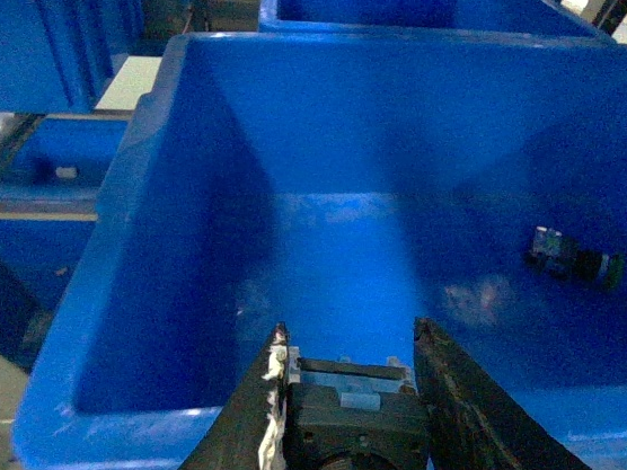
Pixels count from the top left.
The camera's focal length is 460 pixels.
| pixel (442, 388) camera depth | 78mm |
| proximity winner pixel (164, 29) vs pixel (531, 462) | Pixel (531, 462) |
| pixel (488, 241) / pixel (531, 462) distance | 423mm |
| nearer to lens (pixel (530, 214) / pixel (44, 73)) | Pixel (530, 214) |
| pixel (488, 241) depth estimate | 458mm |
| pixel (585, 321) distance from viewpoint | 399mm |
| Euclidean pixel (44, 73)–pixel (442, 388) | 662mm |
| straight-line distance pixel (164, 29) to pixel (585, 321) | 821mm |
